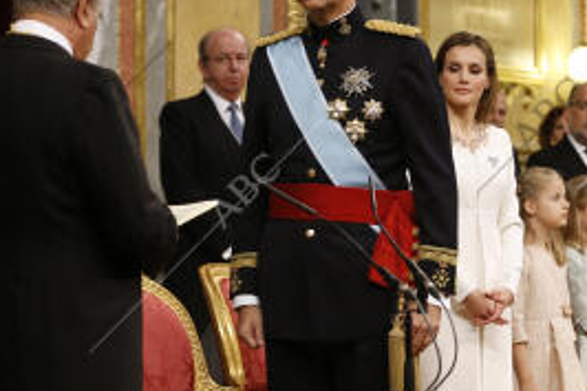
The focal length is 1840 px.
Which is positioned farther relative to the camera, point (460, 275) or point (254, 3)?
point (254, 3)

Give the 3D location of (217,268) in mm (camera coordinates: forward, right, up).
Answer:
(5449, -223, -214)

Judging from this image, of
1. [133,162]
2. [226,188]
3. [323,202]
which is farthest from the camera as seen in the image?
[226,188]

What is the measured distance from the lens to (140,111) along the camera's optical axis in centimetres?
667

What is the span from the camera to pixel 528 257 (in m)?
5.58

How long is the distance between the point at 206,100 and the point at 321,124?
2.36 meters

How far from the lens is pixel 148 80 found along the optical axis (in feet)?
22.0

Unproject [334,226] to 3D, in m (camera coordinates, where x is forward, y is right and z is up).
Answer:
(4.12, 0.09, -0.07)

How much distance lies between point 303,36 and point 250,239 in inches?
18.9

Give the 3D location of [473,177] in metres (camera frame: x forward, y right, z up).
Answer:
(4.95, 0.48, 0.05)

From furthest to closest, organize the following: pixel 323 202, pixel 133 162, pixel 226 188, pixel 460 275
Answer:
pixel 226 188
pixel 460 275
pixel 323 202
pixel 133 162

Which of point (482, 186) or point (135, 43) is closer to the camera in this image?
point (482, 186)

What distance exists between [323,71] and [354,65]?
0.24 feet

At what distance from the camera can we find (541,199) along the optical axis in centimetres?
559

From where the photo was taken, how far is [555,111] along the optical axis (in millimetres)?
7717

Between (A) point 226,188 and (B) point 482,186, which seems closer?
(B) point 482,186

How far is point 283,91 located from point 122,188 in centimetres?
123

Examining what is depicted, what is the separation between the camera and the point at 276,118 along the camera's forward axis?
4.19 metres

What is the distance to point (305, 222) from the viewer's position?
13.6 ft

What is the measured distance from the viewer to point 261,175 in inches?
167

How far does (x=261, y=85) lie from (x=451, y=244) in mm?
570

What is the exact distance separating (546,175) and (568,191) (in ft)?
2.10

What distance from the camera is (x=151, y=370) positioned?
4.87 m
